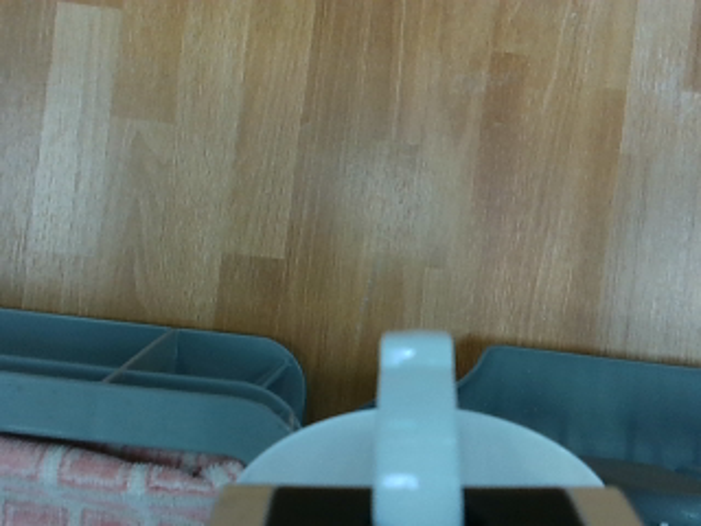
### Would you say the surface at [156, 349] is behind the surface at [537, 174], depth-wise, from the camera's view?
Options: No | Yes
No

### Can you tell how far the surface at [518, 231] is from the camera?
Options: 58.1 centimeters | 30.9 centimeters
30.9 centimeters

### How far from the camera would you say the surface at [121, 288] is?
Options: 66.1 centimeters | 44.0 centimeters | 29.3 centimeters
29.3 centimeters

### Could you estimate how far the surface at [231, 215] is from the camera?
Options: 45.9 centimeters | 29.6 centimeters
29.6 centimeters

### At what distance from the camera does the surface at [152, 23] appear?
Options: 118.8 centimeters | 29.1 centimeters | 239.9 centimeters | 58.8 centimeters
29.1 centimeters

